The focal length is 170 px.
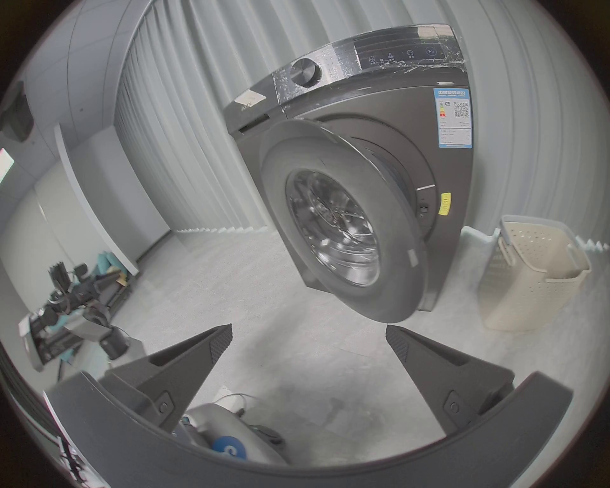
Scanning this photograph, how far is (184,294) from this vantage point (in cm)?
117.3

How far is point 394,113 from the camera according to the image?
0.229 m

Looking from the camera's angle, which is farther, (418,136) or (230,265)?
(230,265)

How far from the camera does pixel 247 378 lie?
0.553 meters

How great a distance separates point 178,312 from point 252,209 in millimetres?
1067

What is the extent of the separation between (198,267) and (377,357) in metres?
1.631

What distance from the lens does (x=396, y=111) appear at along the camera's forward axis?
225 millimetres

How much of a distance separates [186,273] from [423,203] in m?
1.883

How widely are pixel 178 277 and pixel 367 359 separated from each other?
70.79 inches

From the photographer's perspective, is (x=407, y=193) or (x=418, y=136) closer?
(x=418, y=136)

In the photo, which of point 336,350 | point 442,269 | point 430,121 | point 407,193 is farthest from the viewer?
point 336,350

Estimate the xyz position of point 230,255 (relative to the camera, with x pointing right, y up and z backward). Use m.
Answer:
(-0.675, -0.105, -1.410)

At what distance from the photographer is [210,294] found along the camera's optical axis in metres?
1.064

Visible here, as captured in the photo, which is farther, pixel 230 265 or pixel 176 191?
pixel 176 191

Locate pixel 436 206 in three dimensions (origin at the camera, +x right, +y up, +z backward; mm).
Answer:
(289, 82, -301)

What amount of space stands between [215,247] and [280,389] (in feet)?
5.057

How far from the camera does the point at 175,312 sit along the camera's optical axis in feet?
3.329

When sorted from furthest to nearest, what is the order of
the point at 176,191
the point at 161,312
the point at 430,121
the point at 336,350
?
the point at 176,191 → the point at 161,312 → the point at 336,350 → the point at 430,121

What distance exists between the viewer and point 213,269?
1319 millimetres

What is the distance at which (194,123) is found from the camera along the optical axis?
1.025m

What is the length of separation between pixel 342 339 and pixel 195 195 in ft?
6.687

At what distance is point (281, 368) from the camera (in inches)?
22.02

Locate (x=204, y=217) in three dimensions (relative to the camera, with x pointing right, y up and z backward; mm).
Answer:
(-1328, 339, -1949)
